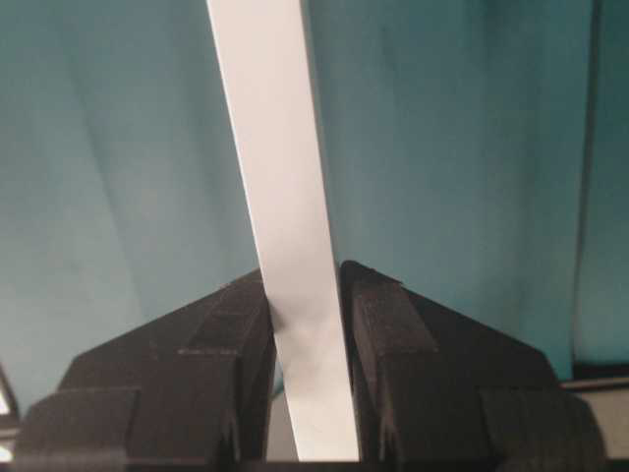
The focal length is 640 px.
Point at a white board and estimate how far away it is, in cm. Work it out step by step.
Location: (280, 177)
Edges: (254, 234), (328, 224)
Span in pixels = √((328 - 254)² + (234 - 224)²) = 75 px
Physical span ≈ 1.5 cm
Depth = focal length · physical span / span in pixels = 640 · 1.5 / 75 = 12.8 cm
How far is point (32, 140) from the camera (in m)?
0.44
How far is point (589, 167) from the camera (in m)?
0.43
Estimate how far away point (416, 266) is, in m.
0.47
